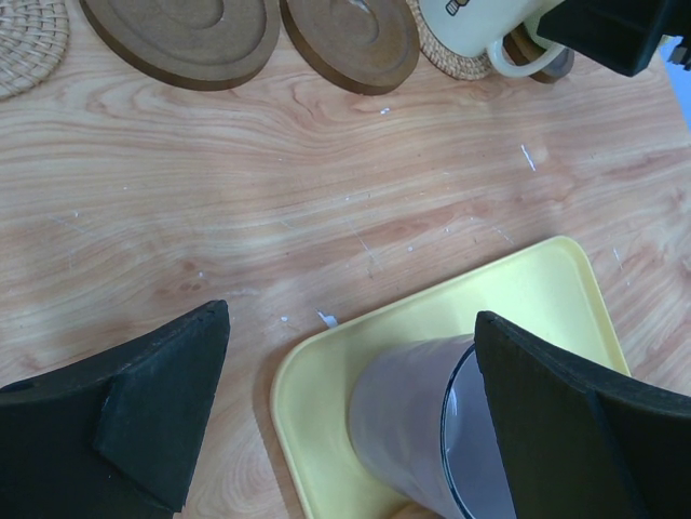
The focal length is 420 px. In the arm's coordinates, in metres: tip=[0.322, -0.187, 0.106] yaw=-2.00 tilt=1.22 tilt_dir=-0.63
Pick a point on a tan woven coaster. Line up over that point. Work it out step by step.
Tan woven coaster: at (35, 26)
Spot straight below the gripper: (267, 340)
Error right in the image ≈ -0.131 m
Error up in the image ≈ 0.137 m
Image right, in the arm's axes = (cos(yaw), sin(yaw)) = (cos(-2.00), sin(-2.00)) = (-0.416, -0.909)
Image up, in the arm's axes = (-sin(yaw), cos(yaw)) = (0.909, -0.416)
Move = error right × image right + error up × image up = -0.131 × (-0.416, -0.909) + 0.137 × (0.909, -0.416) = (0.179, 0.062) m
Goal = tip + move = (0.322, -0.187) + (0.179, 0.062) = (0.501, -0.125) m
Length of the move = √(0.179² + 0.062²) = 0.189 m
Lined up to begin with (within 0.02 m)? 0.189 ≥ 0.02, so no
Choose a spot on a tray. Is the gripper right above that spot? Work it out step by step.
Tray: at (543, 287)
Spot straight below the gripper: (267, 340)
Error right in the image ≈ 0.232 m
Error up in the image ≈ 0.061 m
Image right, in the arm's axes = (cos(yaw), sin(yaw)) = (cos(-2.00), sin(-2.00)) = (-0.416, -0.909)
Image up, in the arm's axes = (-sin(yaw), cos(yaw)) = (0.909, -0.416)
Move = error right × image right + error up × image up = 0.232 × (-0.416, -0.909) + 0.061 × (0.909, -0.416) = (-0.041, -0.236) m
Goal = tip + move = (0.322, -0.187) + (-0.041, -0.236) = (0.281, -0.423) m
Length of the move = √((-0.041)² + (-0.236)²) = 0.240 m
Lined up (within 0.02 m)? 0.240 ≥ 0.02, so no
